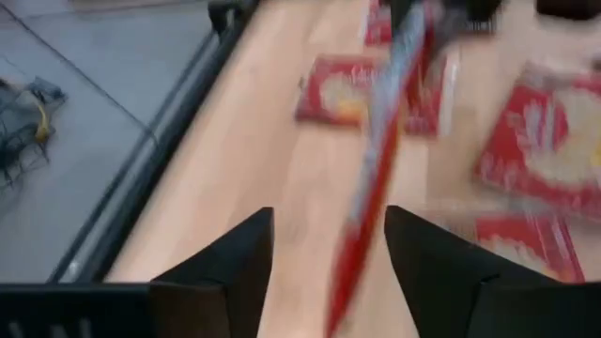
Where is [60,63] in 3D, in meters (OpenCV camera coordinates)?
(-2.133, -0.956, 2.647)

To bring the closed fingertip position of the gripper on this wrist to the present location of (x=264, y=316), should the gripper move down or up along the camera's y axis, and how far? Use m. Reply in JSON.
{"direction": "down", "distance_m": 0.102}

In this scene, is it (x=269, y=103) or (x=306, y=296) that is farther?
(x=269, y=103)

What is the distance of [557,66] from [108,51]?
3108 millimetres

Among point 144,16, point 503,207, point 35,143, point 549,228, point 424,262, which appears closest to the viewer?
point 424,262

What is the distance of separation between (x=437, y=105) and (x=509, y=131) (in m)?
0.072

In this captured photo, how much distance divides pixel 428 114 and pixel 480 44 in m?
0.139

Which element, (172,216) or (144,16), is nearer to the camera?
(172,216)

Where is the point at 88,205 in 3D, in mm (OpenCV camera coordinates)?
(-1148, 178, 1614)

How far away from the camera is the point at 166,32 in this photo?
98.61 inches

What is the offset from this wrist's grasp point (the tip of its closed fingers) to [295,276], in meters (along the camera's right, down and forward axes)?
(-0.017, 0.072, 0.156)

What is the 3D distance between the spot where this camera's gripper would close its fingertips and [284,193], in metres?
0.209

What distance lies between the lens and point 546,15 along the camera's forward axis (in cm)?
18.5

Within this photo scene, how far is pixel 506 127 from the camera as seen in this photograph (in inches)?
11.36

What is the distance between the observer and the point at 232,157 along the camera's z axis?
36.1 cm

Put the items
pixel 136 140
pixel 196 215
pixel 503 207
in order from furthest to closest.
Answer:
pixel 136 140 → pixel 196 215 → pixel 503 207

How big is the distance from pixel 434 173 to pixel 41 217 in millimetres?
2058

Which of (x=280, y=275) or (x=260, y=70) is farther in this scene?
(x=260, y=70)

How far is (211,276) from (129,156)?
1.966 m

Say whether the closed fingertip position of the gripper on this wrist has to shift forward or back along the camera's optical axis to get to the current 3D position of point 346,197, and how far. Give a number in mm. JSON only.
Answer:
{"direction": "forward", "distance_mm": 188}

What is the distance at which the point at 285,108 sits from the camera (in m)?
0.388

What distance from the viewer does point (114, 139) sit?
187.8 centimetres

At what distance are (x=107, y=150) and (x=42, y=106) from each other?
0.955 m

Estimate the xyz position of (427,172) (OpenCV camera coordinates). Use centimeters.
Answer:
(12.0, 0.0, 29.2)

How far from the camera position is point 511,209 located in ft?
0.810

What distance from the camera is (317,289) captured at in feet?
0.837

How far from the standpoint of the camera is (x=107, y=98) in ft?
7.070
